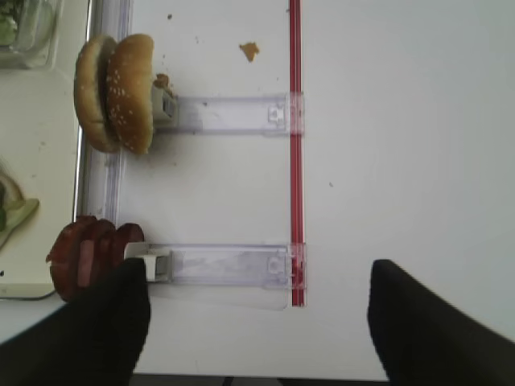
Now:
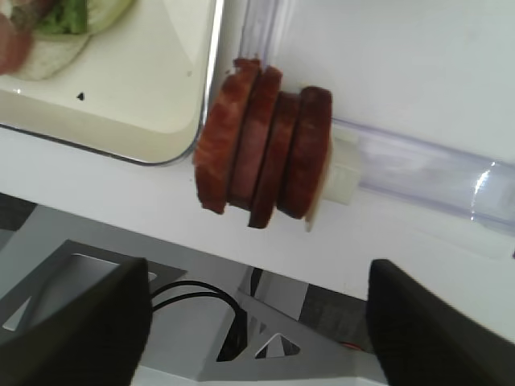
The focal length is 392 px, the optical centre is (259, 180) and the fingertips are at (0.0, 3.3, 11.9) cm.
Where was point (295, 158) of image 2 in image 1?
[113, 255]
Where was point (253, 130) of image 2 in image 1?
[85, 245]
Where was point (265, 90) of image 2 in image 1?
[94, 226]
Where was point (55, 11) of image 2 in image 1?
out of view
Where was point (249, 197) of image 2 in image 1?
[87, 285]
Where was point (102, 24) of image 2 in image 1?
[14, 224]
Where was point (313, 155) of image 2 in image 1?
[119, 251]
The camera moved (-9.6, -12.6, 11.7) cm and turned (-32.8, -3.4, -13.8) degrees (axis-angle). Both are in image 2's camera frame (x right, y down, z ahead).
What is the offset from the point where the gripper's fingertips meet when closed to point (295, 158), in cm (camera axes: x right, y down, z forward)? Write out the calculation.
Match in image 1: (113, 255)
Lens distortion: small
Without the rotation = (113, 255) rotated by (32.8, 3.4, 13.8) degrees = (143, -13)
Disparity in y = -13 - 158 = -171 px
Pixels from centre = -13 - 180 = -193 px
Depth = (focal length * move down - pixels from centre * move ahead) / disparity = (392 * (-12.6) - (-193) * 11.7) / (-171) = (-4939.2 - (-2258.1)) / (-171) = -2681.1 / (-171) = 15.7 cm
Right of the camera = (x - centre x) * depth / focal length = (295 - 259) * 15.7 / 392 = 1.4 cm
Down from the camera = (y - centre y) * depth / focal length = (158 - 180) * 15.7 / 392 = -0.9 cm
Offset = (right, down, depth) - fingertips = (1.4, -0.9, 15.7) - (0.0, 3.3, 11.9) = (1.4, -4.2, 3.8) cm
Would the fingertips close on that exact spot? no
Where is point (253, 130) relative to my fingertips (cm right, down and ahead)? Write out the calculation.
Match in image 1: (85, 245)
Lens distortion: small
Without the rotation = (85, 245) rotated by (32.8, 3.4, 13.8) degrees = (114, -33)
Disparity in y = -33 - 130 = -163 px
Pixels from centre = -33 - 180 = -213 px
Depth = (focal length * move down - pixels from centre * move ahead) / disparity = (392 * (-12.6) - (-213) * 11.7) / (-163) = (-4939.2 - (-2492.1)) / (-163) = -2447.1 / (-163) = 15.0 cm
Right of the camera = (x - centre x) * depth / focal length = (253 - 259) * 15.0 / 392 = -0.2 cm
Down from the camera = (y - centre y) * depth / focal length = (130 - 180) * 15.0 / 392 = -1.9 cm
Offset = (right, down, depth) - fingertips = (-0.2, -1.9, 15.0) - (0.0, 3.3, 11.9) = (-0.2, -5.2, 3.1) cm
Would the fingertips close on that exact spot? no
